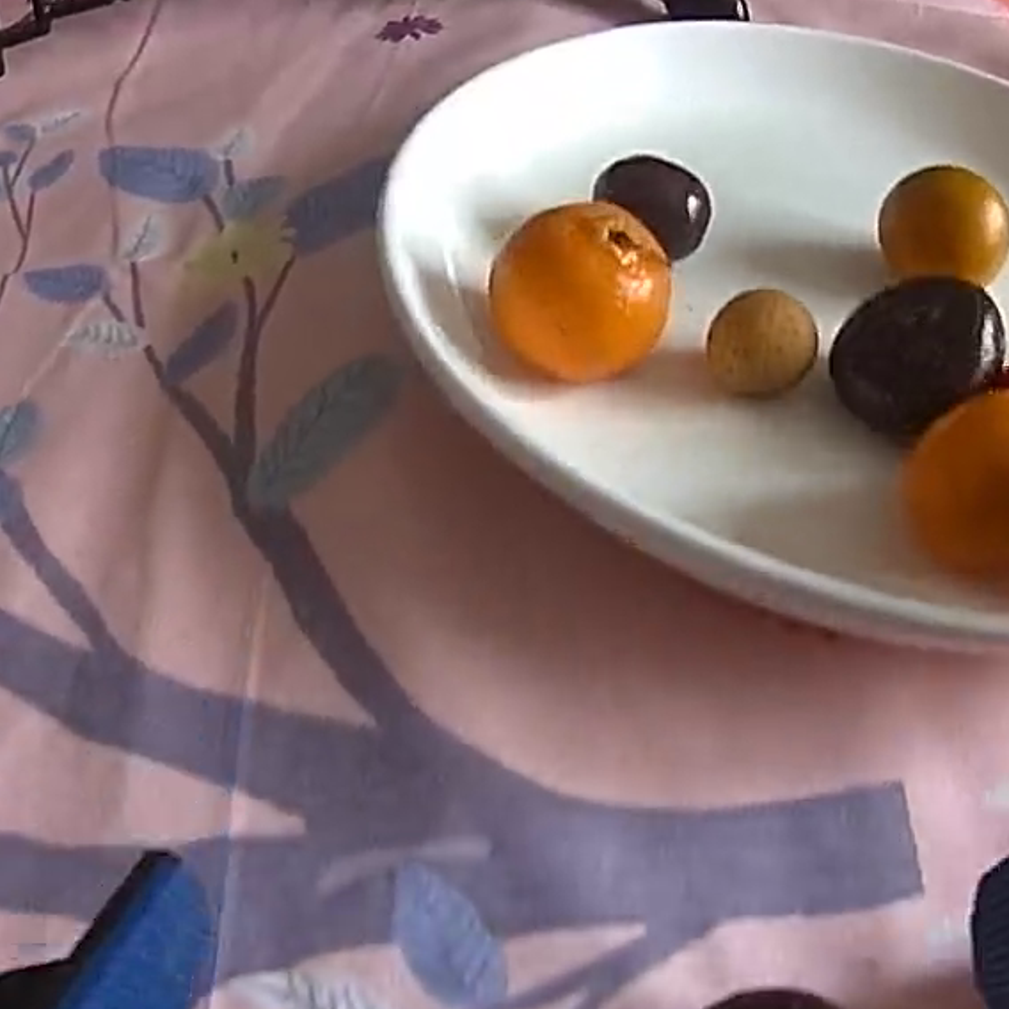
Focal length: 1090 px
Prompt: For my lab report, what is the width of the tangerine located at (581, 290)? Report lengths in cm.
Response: Approx. 4.0 cm.

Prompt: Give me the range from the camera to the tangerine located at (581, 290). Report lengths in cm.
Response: Approx. 22.9 cm.

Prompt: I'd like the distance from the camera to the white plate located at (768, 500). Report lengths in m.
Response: Approx. 0.229 m.

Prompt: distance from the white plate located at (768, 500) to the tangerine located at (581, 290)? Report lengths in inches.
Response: Approx. 2.4 in.

